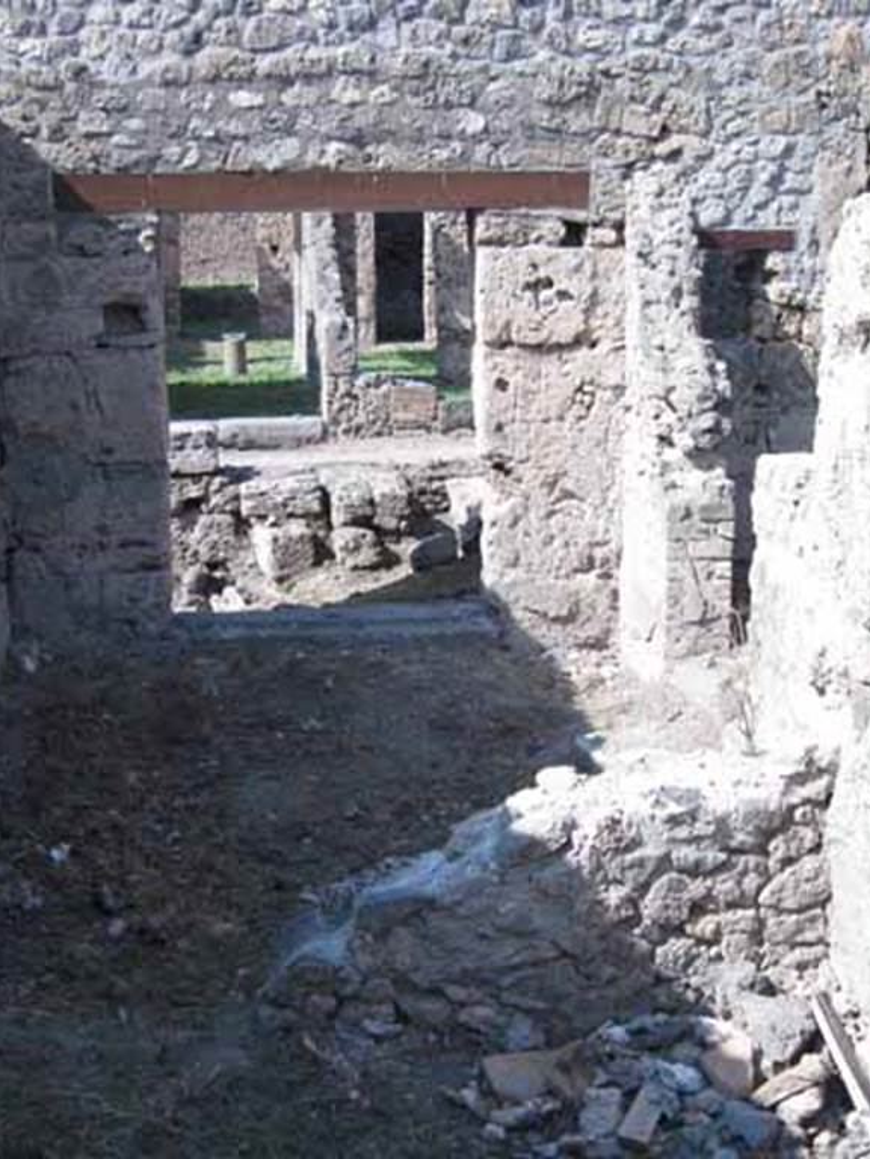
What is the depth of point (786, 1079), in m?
4.79
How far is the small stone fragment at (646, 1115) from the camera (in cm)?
456.2
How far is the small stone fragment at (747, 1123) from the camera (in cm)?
459.8
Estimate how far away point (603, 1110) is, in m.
4.60
